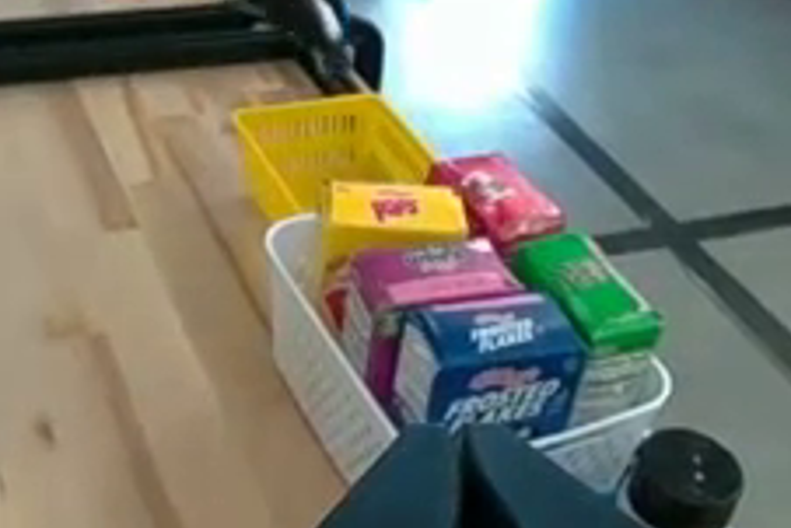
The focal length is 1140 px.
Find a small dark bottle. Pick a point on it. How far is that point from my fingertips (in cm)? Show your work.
Where the fingertips would meet: at (482, 483), depth ≈ 10.9 cm
Small dark bottle: at (684, 477), depth ≈ 46.2 cm
Forward = object depth - fingertip depth = 46.2 - 10.9 = 35.3 cm
Right of the fingertips ≈ 11.6 cm
Down from the fingertips ≈ 5.8 cm
Straight-line distance = √(forward² + right² + down²) = √(35.3² + 11.6² + 5.8²) = 37.6 cm
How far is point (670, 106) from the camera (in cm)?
274.7
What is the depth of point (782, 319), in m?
2.133
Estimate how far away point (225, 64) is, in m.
0.924
